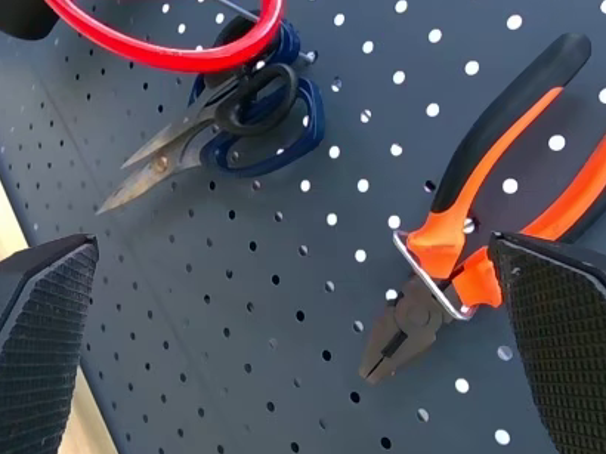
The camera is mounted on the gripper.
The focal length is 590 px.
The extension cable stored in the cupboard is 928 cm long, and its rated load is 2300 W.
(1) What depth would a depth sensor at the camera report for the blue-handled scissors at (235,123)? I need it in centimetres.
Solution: 28.0 cm
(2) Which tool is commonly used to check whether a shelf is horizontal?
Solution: A spirit level
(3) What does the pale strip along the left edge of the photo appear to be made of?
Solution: Wood
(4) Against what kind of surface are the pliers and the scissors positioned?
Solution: A perforated board
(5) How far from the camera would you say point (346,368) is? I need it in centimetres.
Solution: 28.4 cm
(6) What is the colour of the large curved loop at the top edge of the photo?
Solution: Red
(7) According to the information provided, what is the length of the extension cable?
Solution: The extension cable is 928 cm long.
